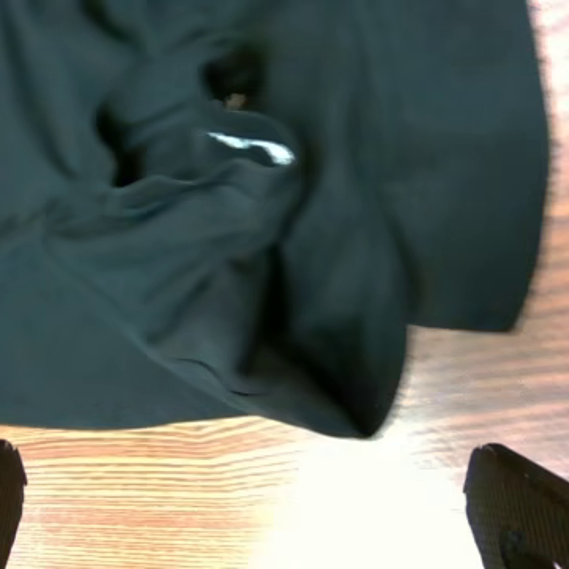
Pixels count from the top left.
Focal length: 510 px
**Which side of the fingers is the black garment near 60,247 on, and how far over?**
10.1 centimetres left

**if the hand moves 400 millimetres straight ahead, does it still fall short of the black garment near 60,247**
no

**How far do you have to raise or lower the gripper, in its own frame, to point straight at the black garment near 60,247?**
2.8 centimetres down

